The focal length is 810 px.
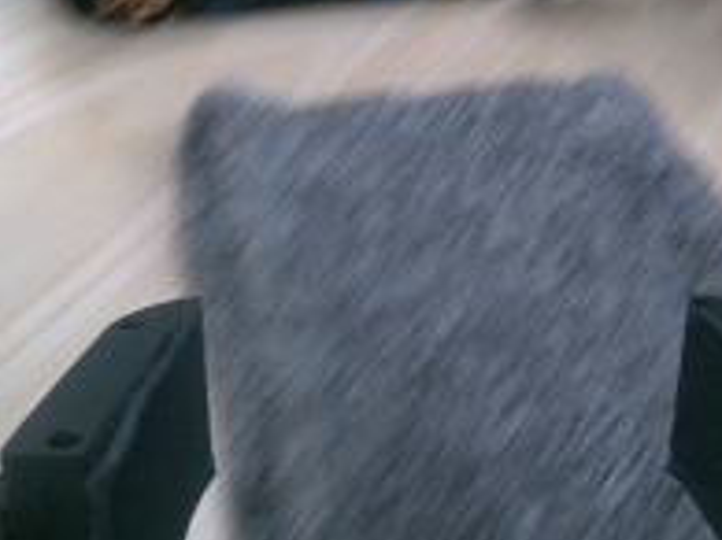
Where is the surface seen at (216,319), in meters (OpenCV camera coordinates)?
(-0.030, 0.010, 0.165)

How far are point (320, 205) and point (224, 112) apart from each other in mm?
33

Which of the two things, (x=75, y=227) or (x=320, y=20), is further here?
(x=320, y=20)

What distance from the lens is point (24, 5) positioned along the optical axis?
20.7 centimetres

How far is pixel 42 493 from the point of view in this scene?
0.066 m

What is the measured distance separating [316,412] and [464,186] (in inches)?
2.89

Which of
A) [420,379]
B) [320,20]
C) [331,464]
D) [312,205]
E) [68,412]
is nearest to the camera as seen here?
[68,412]

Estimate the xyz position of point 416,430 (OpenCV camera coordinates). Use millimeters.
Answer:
(11, 31, 153)

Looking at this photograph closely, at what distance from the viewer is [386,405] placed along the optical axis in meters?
0.157

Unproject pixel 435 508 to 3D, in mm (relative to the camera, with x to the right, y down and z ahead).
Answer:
(13, 42, 139)

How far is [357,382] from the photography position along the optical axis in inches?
6.31

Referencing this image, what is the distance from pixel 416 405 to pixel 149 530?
0.087 metres

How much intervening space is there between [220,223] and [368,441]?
0.198 feet

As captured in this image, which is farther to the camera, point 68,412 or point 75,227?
point 75,227

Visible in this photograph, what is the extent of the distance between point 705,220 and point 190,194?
12.7 centimetres

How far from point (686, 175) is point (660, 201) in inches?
0.56

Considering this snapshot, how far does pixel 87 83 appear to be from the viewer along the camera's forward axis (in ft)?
0.641

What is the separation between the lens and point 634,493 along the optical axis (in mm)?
152

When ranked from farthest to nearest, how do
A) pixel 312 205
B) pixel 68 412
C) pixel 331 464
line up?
pixel 312 205
pixel 331 464
pixel 68 412

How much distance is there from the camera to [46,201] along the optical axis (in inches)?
6.83

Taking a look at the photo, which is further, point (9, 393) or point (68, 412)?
point (9, 393)

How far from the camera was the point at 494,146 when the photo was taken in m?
0.205

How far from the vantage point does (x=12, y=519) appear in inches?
2.64
